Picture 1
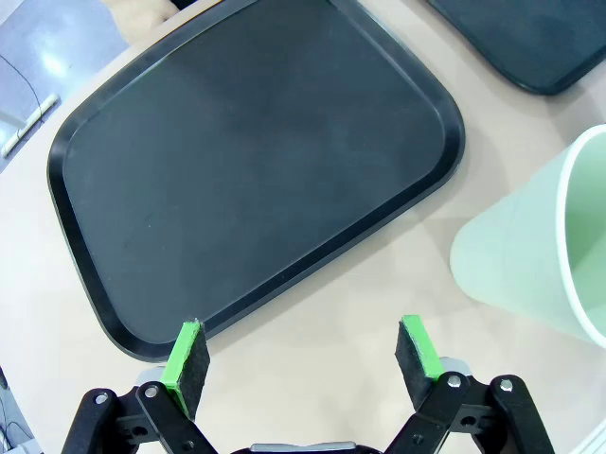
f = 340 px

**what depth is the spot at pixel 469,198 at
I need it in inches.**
9.6

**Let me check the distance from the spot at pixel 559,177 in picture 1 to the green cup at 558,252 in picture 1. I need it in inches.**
1.0

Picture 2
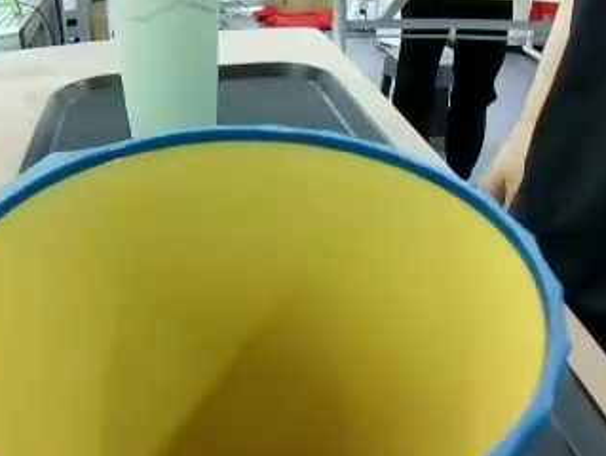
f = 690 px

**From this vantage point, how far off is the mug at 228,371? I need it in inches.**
5.2

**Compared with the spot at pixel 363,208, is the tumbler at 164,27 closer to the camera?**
no

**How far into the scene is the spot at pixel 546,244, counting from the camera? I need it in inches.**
17.7

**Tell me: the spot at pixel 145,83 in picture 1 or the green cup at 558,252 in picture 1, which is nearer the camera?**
green cup at 558,252 in picture 1

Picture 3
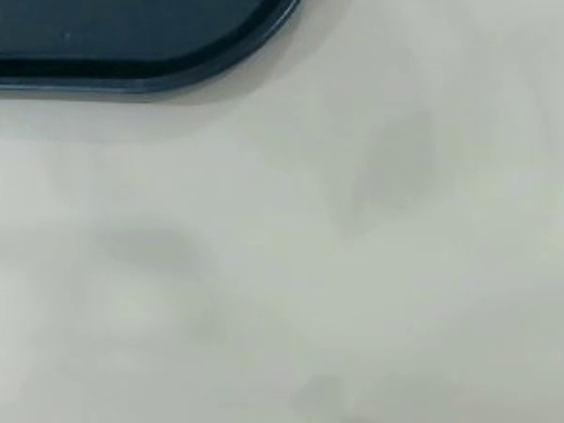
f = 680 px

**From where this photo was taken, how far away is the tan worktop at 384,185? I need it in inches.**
8.5

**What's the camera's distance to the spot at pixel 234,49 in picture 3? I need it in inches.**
8.4

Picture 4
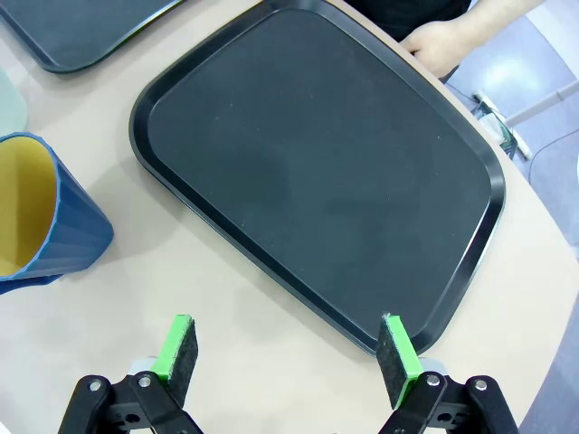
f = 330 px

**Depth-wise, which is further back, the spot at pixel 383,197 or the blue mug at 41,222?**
spot at pixel 383,197

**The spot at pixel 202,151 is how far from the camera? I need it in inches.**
10.3

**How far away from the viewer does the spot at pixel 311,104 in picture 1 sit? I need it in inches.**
10.5

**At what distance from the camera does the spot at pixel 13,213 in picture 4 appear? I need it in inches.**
6.5

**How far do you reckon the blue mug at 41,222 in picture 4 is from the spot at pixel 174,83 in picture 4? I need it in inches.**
6.5

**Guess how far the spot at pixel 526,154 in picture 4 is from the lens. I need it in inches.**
57.0

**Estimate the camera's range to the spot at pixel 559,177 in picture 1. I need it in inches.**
3.7

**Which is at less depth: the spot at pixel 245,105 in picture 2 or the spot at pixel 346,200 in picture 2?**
spot at pixel 346,200 in picture 2

